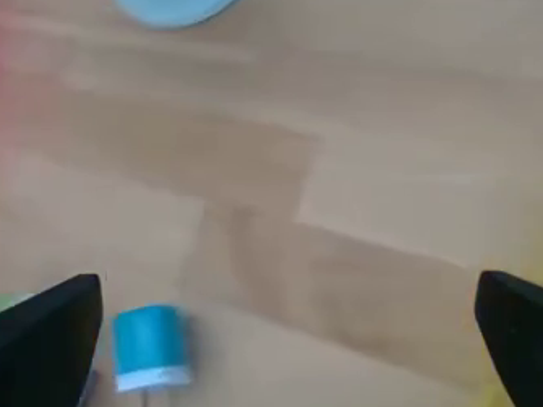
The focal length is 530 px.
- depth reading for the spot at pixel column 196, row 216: 27 centimeters
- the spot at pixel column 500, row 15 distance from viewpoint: 26 centimeters
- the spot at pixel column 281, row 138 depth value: 27 centimeters
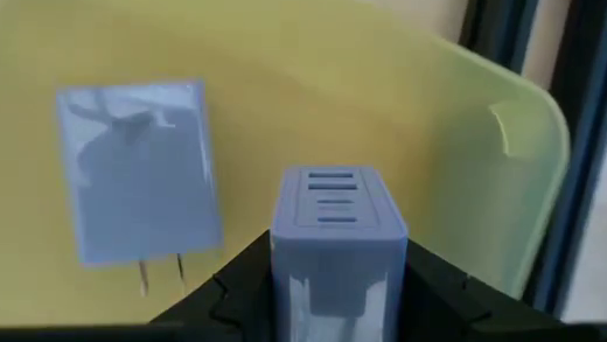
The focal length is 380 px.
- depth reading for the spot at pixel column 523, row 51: 16 centimeters
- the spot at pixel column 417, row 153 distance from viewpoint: 17 centimeters
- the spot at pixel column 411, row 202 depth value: 17 centimeters
